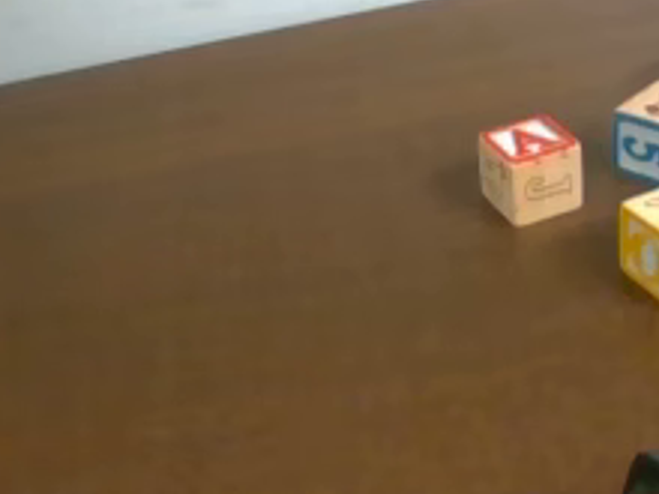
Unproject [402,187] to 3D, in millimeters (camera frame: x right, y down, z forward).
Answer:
(31, -28, 453)

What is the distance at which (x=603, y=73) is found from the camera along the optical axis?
0.512 m

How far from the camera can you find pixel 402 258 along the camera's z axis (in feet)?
1.351

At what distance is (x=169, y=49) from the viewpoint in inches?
24.75

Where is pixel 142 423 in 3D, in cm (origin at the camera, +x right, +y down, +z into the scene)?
(-6.8, 6.4, 35.1)

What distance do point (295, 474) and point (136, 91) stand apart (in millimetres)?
324

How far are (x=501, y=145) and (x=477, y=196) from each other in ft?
0.111

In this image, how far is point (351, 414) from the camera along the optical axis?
0.344m

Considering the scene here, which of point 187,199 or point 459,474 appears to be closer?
point 459,474

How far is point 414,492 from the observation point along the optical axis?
314 millimetres

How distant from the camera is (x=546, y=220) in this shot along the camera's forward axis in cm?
41.9

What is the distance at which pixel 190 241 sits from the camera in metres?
0.442

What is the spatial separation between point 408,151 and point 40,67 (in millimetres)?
284

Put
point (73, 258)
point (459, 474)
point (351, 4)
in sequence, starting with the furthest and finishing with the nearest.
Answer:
point (351, 4) > point (73, 258) > point (459, 474)

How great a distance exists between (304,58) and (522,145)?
207mm

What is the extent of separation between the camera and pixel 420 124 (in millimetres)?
500

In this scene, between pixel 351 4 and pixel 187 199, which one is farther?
pixel 351 4

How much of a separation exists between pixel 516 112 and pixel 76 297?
0.231 metres

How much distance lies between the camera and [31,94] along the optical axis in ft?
1.970

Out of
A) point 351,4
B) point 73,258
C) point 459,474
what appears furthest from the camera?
point 351,4

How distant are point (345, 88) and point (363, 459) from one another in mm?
265

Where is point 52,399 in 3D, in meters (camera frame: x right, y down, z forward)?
(-0.107, 0.059, 0.367)
